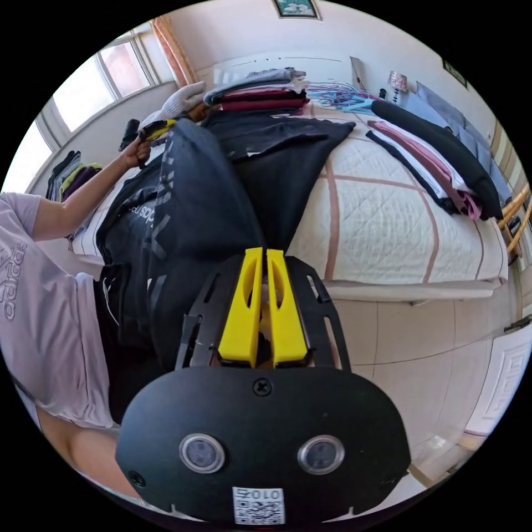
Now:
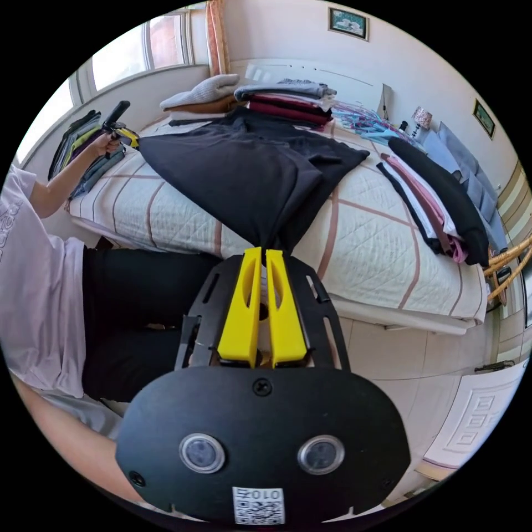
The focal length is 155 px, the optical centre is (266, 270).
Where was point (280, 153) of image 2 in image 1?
[262, 142]
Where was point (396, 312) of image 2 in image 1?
[420, 287]
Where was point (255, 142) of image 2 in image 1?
[235, 140]
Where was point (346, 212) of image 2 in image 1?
[345, 187]
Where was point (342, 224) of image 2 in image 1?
[344, 201]
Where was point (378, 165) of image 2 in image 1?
[368, 134]
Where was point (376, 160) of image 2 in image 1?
[364, 130]
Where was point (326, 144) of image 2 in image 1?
[308, 124]
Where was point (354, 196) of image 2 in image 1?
[350, 169]
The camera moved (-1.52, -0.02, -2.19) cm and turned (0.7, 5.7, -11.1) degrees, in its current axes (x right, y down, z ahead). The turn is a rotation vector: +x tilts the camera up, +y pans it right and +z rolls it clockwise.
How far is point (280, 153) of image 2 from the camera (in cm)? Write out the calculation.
Same point in image 1: (262, 142)
Lens distortion: too large to triangulate
Depth by eye ≈ 27.9 cm
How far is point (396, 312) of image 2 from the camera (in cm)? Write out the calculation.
Same point in image 1: (420, 287)
Lens distortion: too large to triangulate
Depth by eye ≈ 24.7 cm
